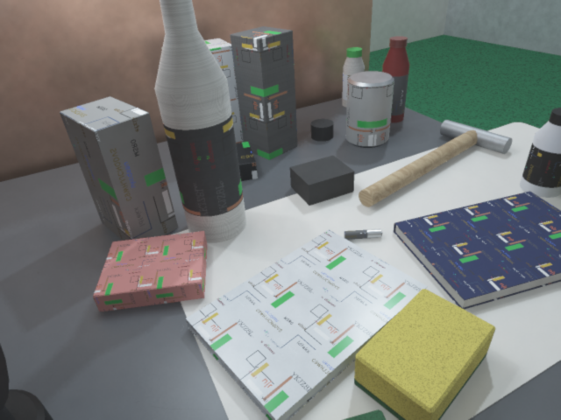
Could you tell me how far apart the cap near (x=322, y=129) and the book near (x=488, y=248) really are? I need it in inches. about 14.2 inches
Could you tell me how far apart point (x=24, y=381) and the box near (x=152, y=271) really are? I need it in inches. about 5.7 inches
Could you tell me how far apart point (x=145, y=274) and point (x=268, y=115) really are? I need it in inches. about 12.8 inches
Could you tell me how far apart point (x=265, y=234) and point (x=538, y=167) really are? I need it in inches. about 14.3 inches
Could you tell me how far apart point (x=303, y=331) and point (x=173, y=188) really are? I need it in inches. about 13.7 inches
